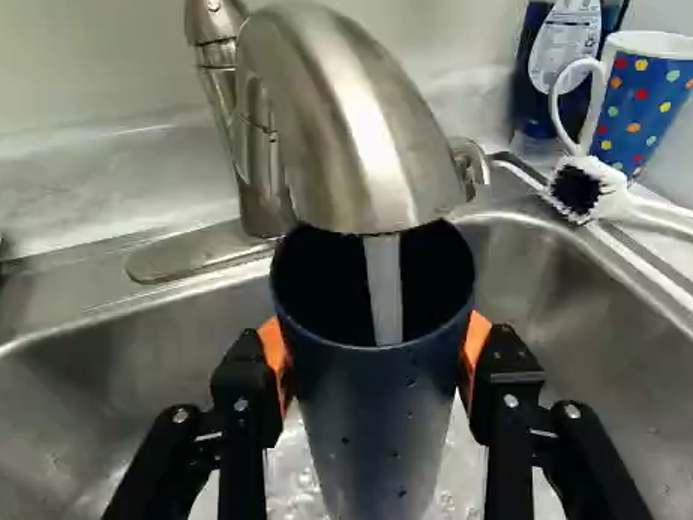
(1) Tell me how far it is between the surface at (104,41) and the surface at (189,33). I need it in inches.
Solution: 5.2 inches
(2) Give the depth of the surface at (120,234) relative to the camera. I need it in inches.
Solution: 15.0 inches
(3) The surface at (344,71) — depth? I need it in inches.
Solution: 4.1 inches
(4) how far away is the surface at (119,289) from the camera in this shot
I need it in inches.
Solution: 12.8 inches
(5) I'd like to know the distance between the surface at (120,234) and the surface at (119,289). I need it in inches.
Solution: 3.3 inches
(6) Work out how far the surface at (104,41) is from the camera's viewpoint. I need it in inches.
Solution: 12.3 inches
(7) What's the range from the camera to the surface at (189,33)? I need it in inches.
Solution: 9.4 inches
